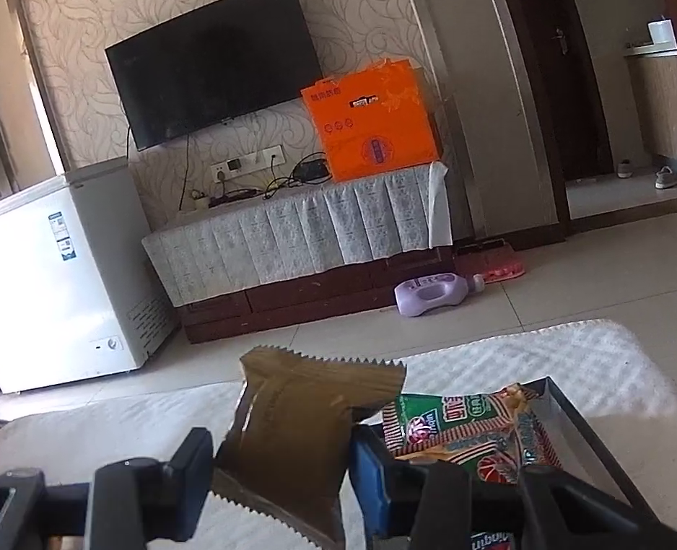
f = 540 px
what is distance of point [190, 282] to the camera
2.15 m

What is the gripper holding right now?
A small brown packet

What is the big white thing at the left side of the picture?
A chest freezer

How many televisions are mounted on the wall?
There is one television on the wall.

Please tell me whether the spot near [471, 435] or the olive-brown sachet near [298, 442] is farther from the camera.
the spot near [471, 435]

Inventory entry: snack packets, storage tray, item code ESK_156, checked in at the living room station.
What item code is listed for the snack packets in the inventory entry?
The item code listed for the snack packets is ESK_156.

